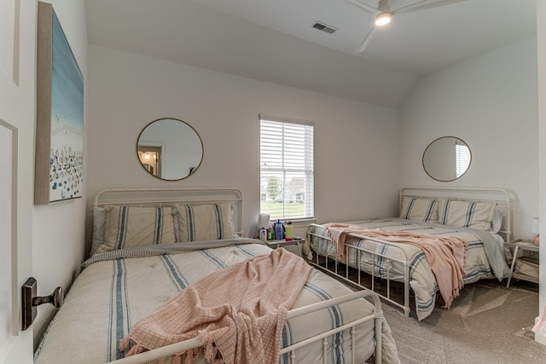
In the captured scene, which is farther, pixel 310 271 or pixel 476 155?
pixel 476 155

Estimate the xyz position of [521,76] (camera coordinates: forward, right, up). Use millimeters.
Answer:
(3047, 2970, 1263)

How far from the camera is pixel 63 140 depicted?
139 cm

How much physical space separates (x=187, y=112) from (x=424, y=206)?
357 centimetres

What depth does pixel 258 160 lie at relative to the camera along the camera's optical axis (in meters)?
3.23

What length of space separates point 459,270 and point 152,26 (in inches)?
144

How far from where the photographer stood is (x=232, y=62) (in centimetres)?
294

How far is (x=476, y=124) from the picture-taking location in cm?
346

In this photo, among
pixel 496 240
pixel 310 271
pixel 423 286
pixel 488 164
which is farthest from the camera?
pixel 488 164

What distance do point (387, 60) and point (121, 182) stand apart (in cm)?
362

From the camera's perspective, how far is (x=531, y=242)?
2922 mm

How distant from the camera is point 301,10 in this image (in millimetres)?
2455

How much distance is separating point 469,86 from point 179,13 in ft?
12.4

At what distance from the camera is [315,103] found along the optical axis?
3662 mm

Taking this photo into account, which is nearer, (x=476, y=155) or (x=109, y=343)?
(x=109, y=343)

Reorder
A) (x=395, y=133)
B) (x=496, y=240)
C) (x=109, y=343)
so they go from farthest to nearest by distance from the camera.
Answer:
(x=395, y=133)
(x=496, y=240)
(x=109, y=343)

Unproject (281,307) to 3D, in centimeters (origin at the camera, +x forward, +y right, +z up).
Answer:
(115, 4, -56)

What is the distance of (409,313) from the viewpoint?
90.5 inches

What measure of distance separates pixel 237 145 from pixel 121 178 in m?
1.29

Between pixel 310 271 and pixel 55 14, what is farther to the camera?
pixel 310 271

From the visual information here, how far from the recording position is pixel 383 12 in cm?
193

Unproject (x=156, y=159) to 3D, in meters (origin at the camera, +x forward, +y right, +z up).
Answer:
(2.70, -1.23, 0.23)

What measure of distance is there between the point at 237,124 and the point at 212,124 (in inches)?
12.4
